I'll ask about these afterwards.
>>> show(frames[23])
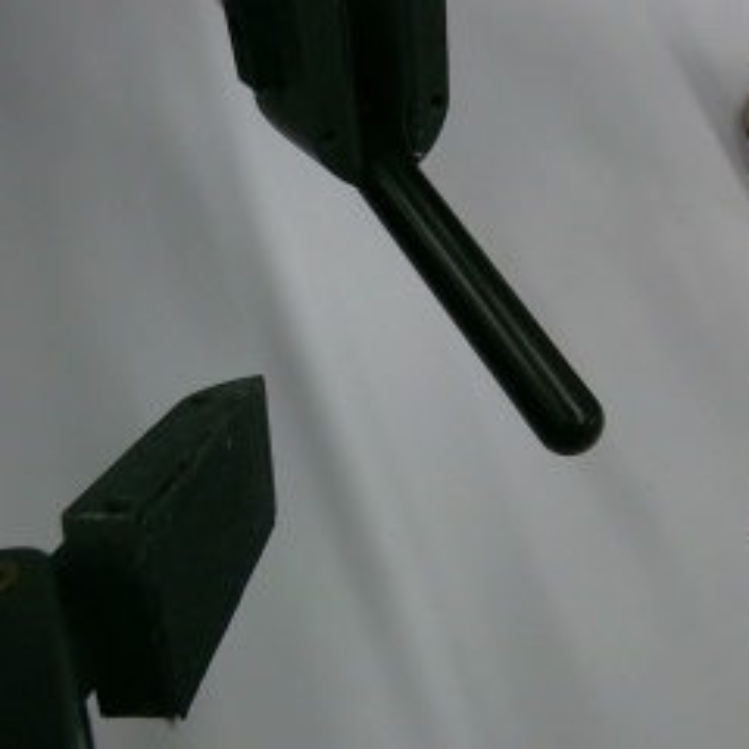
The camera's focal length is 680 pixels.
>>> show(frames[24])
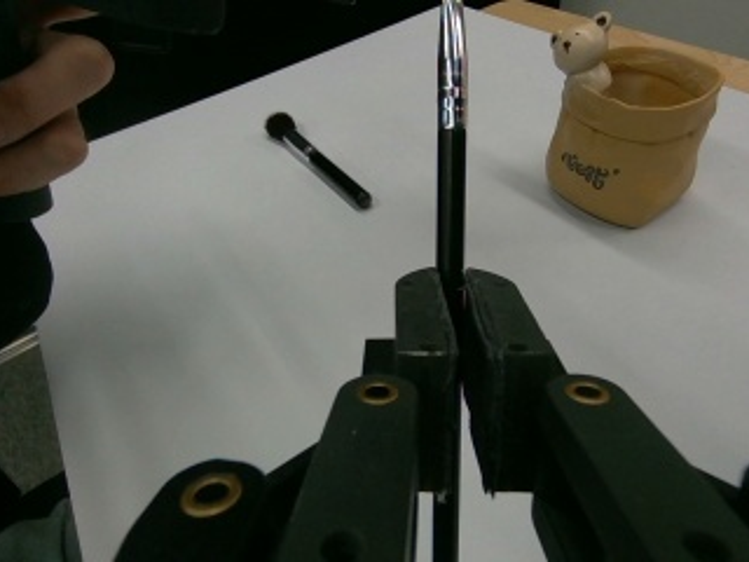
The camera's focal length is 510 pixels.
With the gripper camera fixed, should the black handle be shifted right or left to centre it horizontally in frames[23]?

Left.

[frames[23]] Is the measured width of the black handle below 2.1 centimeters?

Yes.

